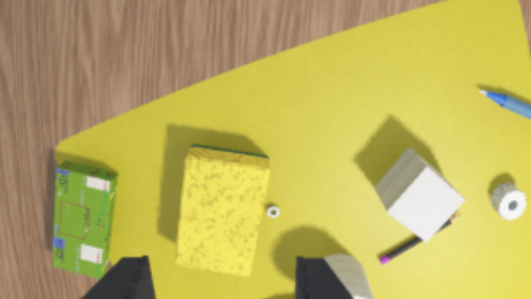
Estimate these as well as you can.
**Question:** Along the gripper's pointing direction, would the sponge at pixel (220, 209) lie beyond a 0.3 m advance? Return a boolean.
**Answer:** false

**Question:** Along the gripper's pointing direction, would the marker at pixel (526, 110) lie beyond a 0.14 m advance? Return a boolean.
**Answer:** true

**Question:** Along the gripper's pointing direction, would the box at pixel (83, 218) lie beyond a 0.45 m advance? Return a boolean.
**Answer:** false

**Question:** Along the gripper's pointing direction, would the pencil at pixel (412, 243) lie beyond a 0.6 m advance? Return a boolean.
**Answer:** false

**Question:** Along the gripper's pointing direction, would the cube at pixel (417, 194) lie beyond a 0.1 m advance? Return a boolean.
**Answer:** true

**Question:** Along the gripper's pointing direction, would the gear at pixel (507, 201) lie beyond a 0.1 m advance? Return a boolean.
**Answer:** true

